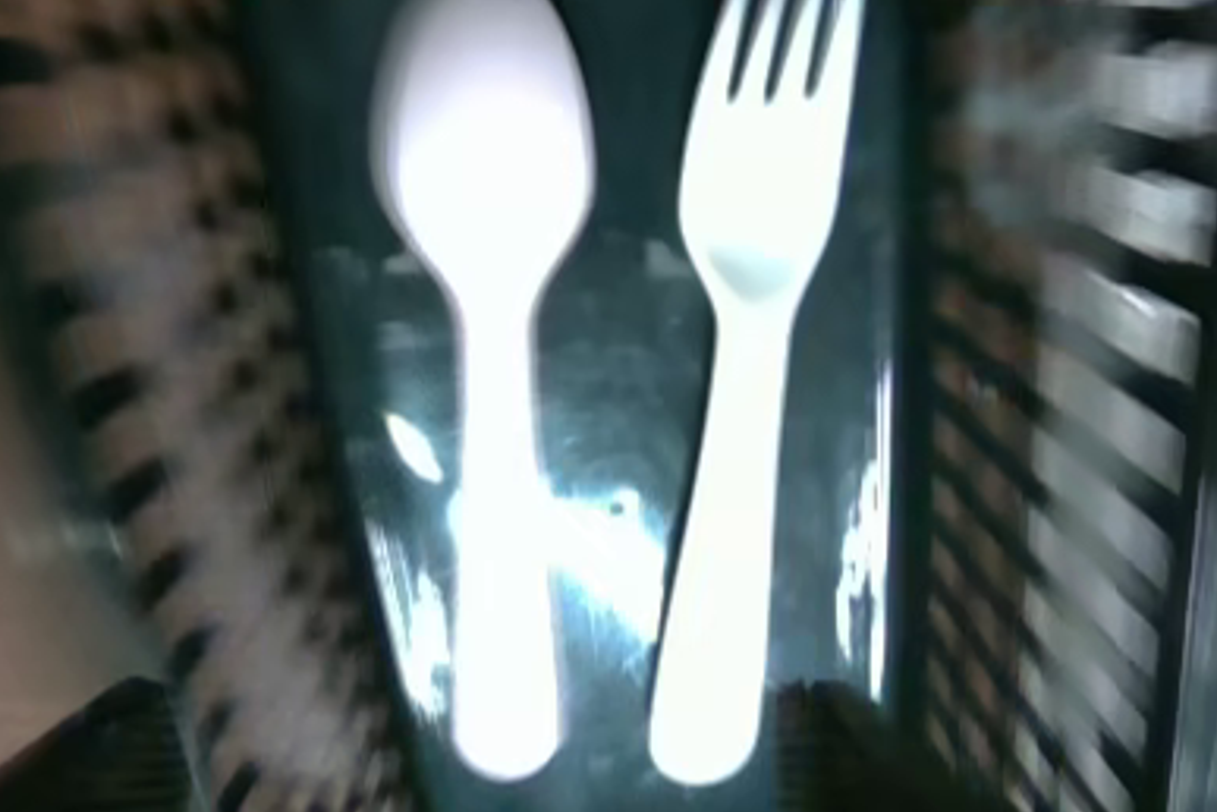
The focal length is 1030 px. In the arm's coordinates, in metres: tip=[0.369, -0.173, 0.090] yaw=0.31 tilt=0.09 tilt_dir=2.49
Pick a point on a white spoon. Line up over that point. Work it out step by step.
White spoon: at (479, 105)
Where the gripper would land: (493, 368)
Offset right in the picture ≈ -0.003 m
Offset up in the picture ≈ 0.046 m
Picture right, in the arm's axes = (cos(yaw), sin(yaw)) = (cos(0.31), sin(0.31)) = (0.952, 0.305)
Picture up, in the arm's axes = (-sin(yaw), cos(yaw)) = (-0.305, 0.952)
Move = offset right × picture right + offset up × picture up = -0.003 × (0.952, 0.305) + 0.046 × (-0.305, 0.952) = (-0.017, 0.043) m
Target = tip + move = (0.369, -0.173) + (-0.017, 0.043) = (0.352, -0.130) m
Distance to move = √((-0.017)² + 0.043²) = 0.046 m
Lined up to begin with (within 0.02 m)? 0.046 ≥ 0.02, so no
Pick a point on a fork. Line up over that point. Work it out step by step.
Fork: at (765, 136)
Where the gripper would land: (493, 368)
Offset right in the picture ≈ 0.043 m
Offset up in the picture ≈ 0.042 m
Picture right, in the arm's axes = (cos(yaw), sin(yaw)) = (cos(0.31), sin(0.31)) = (0.952, 0.305)
Picture up, in the arm's axes = (-sin(yaw), cos(yaw)) = (-0.305, 0.952)
Move = offset right × picture right + offset up × picture up = 0.043 × (0.952, 0.305) + 0.042 × (-0.305, 0.952) = (0.028, 0.053) m
Target = tip + move = (0.369, -0.173) + (0.028, 0.053) = (0.397, -0.120) m
Distance to move = √(0.028² + 0.053²) = 0.060 m
Lined up to begin with (within 0.02 m)? 0.060 ≥ 0.02, so no
